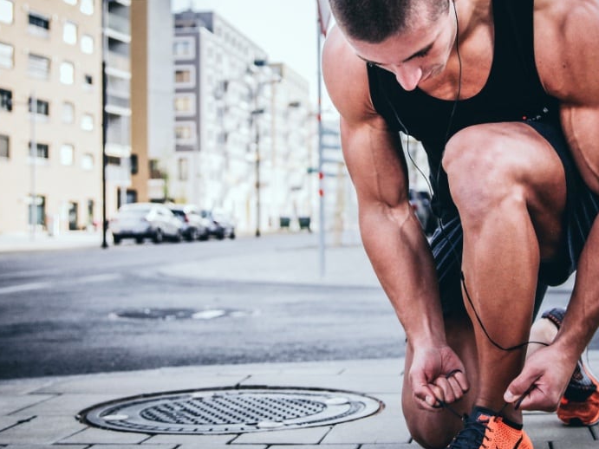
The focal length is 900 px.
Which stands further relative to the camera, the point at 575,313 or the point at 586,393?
the point at 586,393

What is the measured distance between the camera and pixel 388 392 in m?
3.68

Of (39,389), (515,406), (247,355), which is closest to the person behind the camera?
(515,406)

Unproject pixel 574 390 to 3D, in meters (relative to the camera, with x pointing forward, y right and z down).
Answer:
(2.84, 0.88, 0.53)

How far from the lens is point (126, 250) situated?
24934 millimetres

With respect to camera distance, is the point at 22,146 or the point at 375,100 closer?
the point at 375,100

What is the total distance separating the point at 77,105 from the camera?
52375mm

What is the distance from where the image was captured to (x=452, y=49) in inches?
86.4

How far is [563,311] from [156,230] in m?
30.5

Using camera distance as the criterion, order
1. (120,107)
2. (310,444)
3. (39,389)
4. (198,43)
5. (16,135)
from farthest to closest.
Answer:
(198,43)
(120,107)
(16,135)
(39,389)
(310,444)

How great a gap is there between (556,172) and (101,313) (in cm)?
648

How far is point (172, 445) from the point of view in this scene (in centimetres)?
283

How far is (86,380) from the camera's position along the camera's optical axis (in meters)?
4.30

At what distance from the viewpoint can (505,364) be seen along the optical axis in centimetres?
224

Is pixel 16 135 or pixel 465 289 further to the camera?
pixel 16 135

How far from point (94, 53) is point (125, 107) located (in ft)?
30.9

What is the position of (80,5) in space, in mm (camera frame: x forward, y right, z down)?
(49292, -11866, -11854)

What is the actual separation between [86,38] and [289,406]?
168 feet

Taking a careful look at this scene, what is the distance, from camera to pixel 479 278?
7.21 ft

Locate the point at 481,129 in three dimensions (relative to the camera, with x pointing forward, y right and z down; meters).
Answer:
(2.26, 0.46, -0.24)

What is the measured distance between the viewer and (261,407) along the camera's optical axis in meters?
3.45

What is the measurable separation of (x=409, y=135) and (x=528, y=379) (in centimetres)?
80

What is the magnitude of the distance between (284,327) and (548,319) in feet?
13.5
